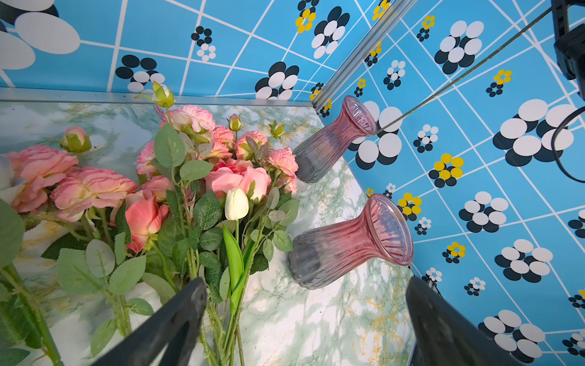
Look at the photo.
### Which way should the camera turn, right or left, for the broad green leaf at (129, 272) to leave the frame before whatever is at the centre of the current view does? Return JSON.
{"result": "right"}

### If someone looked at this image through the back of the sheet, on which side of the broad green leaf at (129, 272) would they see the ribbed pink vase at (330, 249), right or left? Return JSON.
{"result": "left"}

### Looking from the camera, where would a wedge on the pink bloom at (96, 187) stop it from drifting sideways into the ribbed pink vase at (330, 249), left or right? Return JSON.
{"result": "right"}

